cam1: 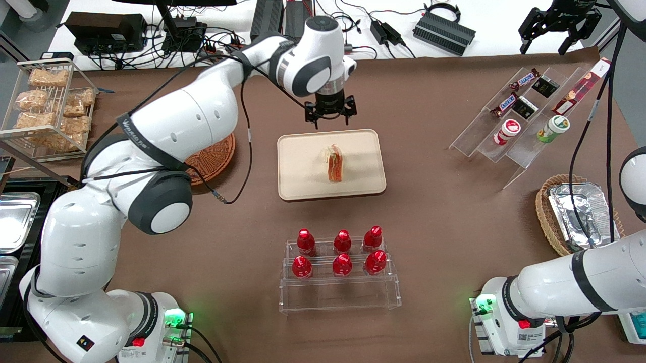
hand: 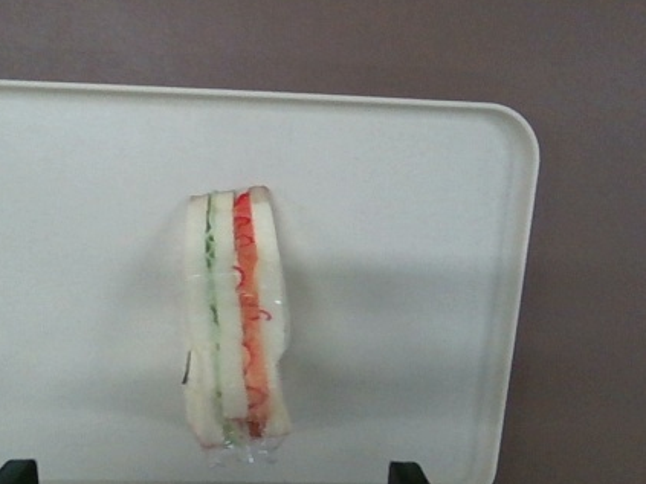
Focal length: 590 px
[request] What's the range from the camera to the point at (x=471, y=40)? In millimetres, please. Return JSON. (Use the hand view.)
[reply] {"answer_mm": 356}
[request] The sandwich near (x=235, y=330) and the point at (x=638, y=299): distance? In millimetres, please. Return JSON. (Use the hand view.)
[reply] {"answer_mm": 264}
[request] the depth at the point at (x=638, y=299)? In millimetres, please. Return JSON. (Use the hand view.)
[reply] {"answer_mm": 398}
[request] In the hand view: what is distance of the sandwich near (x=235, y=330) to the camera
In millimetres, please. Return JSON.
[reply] {"answer_mm": 307}
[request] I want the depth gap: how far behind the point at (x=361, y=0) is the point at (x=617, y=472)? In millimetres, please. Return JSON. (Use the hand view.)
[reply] {"answer_mm": 73}
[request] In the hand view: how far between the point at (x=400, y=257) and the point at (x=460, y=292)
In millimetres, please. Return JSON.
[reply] {"answer_mm": 45}
